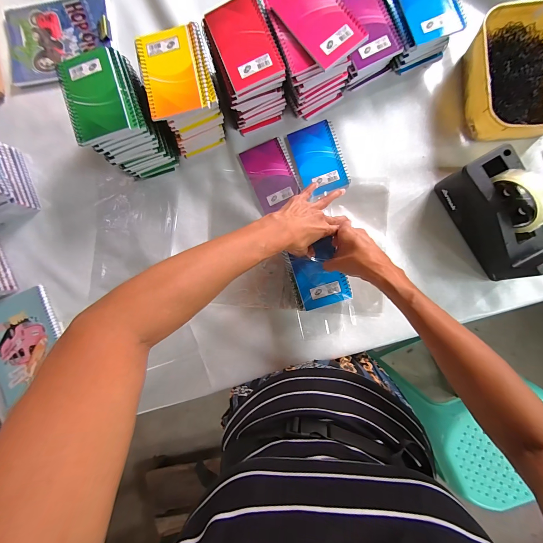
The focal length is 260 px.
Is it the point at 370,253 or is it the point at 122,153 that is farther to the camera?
the point at 122,153

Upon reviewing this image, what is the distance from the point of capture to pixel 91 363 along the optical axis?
18.0cm

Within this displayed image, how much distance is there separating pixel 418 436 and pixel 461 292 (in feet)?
0.873

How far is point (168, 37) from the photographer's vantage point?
1.310 feet

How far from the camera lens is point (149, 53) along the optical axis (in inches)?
15.74

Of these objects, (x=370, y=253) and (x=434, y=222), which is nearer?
(x=370, y=253)

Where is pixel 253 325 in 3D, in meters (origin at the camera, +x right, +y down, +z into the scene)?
(-0.036, 0.104, 0.502)

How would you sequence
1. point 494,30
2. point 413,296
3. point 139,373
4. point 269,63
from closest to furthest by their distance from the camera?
point 139,373, point 413,296, point 269,63, point 494,30

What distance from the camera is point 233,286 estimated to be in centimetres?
49.5

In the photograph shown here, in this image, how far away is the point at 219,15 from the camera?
0.396 metres

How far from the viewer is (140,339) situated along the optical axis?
0.211 meters

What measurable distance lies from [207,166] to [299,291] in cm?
30.5

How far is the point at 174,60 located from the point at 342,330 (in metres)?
0.527

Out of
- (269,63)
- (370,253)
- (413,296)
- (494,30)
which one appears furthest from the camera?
(494,30)

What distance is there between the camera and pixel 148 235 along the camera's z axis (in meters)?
0.520

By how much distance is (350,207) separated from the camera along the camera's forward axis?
49.3 cm

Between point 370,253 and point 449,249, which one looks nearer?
point 370,253

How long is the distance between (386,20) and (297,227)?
40.0 centimetres

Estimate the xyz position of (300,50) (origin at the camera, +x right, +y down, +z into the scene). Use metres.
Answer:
(0.044, -0.332, 0.389)

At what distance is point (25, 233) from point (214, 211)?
0.392 meters

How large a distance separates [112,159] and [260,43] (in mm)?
304

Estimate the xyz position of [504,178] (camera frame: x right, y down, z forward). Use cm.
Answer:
(34.2, -13.6, 38.1)

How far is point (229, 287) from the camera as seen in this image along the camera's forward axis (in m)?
0.495
